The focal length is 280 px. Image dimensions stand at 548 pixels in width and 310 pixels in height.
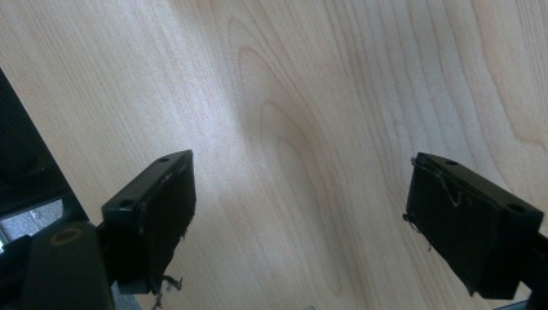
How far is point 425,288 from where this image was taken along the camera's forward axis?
6.83 inches

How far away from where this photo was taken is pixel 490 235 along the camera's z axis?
0.066 meters

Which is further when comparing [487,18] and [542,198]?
[542,198]

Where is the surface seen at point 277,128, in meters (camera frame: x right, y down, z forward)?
(0.002, -0.014, 0.153)

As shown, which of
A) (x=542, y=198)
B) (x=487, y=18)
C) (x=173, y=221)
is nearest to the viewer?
(x=173, y=221)

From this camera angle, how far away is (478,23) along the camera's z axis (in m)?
0.138

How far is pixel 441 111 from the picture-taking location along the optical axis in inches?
5.85

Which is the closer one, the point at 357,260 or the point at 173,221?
the point at 173,221

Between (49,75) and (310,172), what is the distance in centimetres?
15.2

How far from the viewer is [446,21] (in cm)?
13.8

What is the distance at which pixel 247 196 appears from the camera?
163 mm

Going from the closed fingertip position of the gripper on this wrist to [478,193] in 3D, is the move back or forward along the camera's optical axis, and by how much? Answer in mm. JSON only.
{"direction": "back", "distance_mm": 42}

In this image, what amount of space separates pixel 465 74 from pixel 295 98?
89 millimetres

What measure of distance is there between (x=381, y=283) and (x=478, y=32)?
0.149 metres

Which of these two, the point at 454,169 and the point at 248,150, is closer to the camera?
the point at 454,169

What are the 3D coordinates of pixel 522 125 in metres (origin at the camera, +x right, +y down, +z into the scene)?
(0.133, -0.015, 0.149)

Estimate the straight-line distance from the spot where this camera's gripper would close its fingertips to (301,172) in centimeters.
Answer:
4.7

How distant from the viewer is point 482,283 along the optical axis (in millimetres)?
69

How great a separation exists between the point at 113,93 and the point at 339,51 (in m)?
0.123

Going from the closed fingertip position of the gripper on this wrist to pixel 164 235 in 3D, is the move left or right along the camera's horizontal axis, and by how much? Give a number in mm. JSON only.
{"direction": "left", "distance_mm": 38}

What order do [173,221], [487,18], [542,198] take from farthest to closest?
[542,198] > [487,18] > [173,221]

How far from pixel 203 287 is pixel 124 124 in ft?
0.362

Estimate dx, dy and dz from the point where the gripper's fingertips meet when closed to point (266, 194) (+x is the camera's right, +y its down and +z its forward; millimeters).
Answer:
(-13, 16, 50)

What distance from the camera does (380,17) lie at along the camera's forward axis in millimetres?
139

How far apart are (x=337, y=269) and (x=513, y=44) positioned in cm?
15.3

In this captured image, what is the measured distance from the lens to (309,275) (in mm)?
174

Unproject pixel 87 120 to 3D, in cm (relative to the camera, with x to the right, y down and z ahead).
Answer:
(-10.4, -1.9, 15.6)
